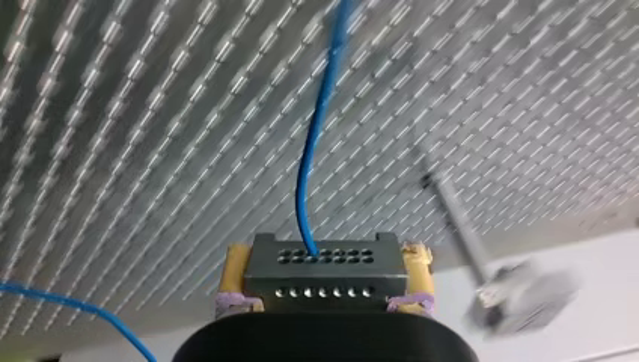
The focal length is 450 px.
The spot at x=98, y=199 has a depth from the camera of 266 millimeters.
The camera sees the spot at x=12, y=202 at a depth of 255 millimeters.
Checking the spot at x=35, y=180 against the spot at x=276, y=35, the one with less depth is the spot at x=276, y=35.
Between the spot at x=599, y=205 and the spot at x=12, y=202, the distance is 422 millimeters.
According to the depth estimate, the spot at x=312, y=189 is 293 millimeters from the camera.
